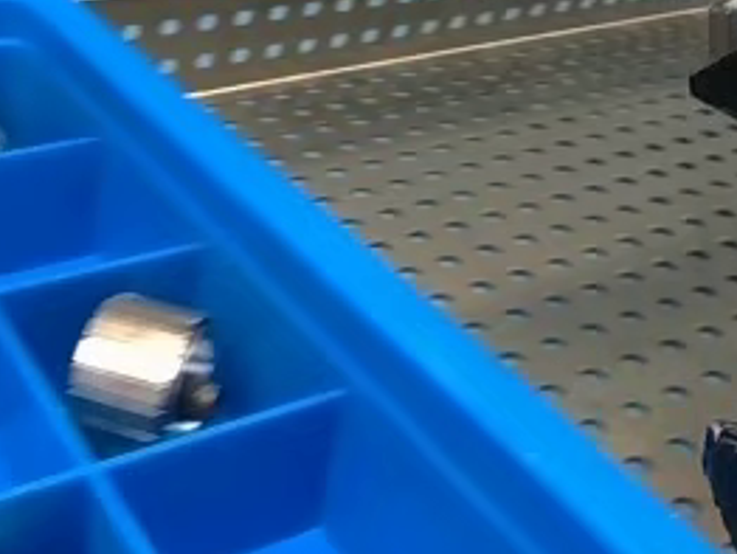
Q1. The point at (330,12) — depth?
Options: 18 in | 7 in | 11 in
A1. 18 in

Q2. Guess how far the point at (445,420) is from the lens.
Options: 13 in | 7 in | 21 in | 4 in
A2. 7 in

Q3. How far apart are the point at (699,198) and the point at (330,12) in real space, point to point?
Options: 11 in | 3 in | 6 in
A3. 6 in

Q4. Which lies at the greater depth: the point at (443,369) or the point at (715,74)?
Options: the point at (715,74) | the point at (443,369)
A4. the point at (715,74)

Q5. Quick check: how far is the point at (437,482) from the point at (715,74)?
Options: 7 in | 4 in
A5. 7 in

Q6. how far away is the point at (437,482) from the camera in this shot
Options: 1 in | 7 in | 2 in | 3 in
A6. 7 in

